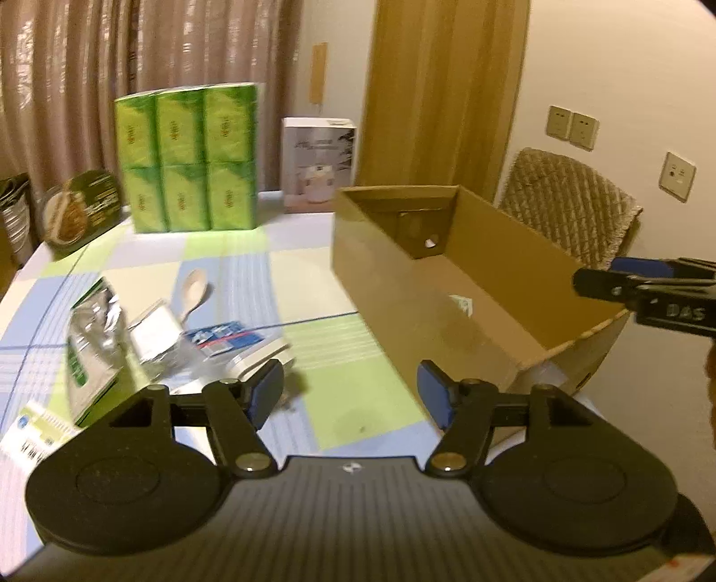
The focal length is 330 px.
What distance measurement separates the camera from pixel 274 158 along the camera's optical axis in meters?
1.463

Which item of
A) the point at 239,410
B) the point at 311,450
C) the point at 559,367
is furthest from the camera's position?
the point at 311,450

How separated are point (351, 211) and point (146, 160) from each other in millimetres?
381

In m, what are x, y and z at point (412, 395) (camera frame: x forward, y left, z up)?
(0.324, -0.059, -0.111)

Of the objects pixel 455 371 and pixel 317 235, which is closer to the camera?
pixel 455 371

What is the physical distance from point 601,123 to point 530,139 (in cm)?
25.4

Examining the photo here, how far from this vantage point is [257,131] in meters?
0.507

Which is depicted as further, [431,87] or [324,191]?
[431,87]

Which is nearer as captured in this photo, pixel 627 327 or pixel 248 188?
pixel 248 188

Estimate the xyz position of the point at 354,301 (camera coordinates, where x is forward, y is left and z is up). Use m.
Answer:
(0.433, -0.001, -0.020)

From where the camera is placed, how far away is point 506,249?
17.22 inches

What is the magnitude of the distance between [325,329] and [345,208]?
149 mm

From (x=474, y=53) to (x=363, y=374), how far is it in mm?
873

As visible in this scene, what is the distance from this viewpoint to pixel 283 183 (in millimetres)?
624

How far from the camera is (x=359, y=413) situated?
303 mm

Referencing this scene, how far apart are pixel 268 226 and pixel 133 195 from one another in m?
0.269

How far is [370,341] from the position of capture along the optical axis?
0.390 metres

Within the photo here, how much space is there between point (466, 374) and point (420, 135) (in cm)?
73.8

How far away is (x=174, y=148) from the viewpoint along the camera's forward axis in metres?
0.466

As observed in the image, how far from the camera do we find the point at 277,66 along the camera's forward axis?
4.039 feet

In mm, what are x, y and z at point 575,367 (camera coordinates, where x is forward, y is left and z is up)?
(248, -201, -74)

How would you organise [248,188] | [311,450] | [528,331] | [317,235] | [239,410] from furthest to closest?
[317,235], [248,188], [528,331], [311,450], [239,410]

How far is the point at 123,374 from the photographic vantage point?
293 millimetres
